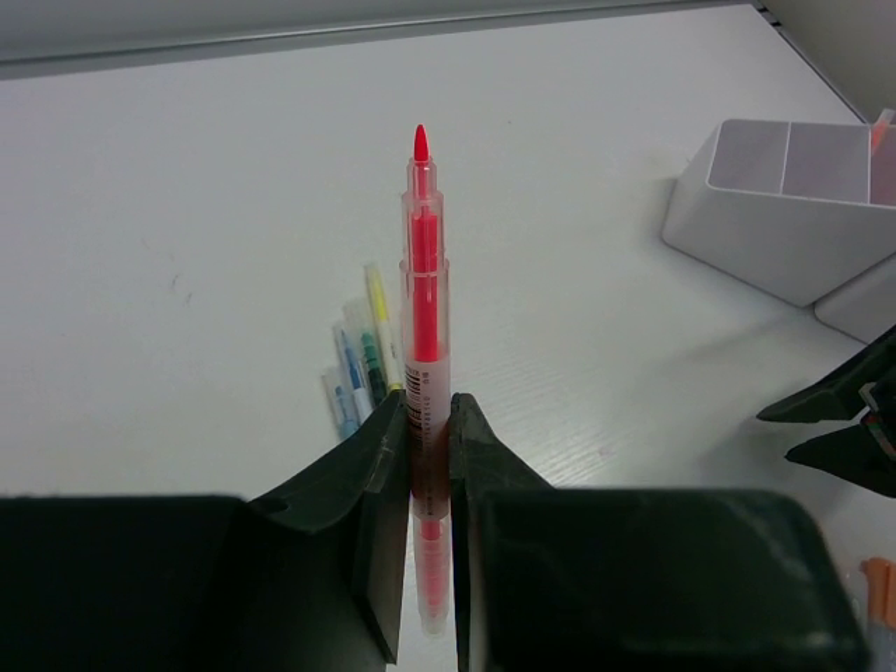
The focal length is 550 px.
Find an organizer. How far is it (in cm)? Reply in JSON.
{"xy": [781, 203], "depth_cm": 39.5}
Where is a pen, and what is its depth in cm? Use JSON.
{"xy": [424, 266], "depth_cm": 10.5}
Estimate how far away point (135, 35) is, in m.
0.501
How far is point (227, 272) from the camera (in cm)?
38.0
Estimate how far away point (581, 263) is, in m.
0.445
